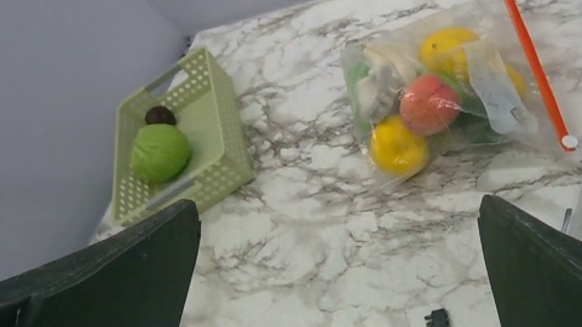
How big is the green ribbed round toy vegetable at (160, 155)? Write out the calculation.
Actual size ~ 10.1 cm
Opposite edges: (157, 187), (164, 125)
Apparent size = sqrt((164 - 157)**2 + (187 - 125)**2) = 62 px
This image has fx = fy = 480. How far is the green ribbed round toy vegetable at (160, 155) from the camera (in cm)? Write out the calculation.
Depth = focal length * actual size / apparent size = 480 * 10.1 / 62 = 78.2 cm
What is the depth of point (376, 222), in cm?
58.7
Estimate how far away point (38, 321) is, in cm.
7.3
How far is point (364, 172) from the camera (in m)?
0.637
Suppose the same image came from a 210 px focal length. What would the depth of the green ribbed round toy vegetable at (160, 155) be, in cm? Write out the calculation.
Depth = focal length * actual size / apparent size = 210 * 10.1 / 62 = 34.2 cm
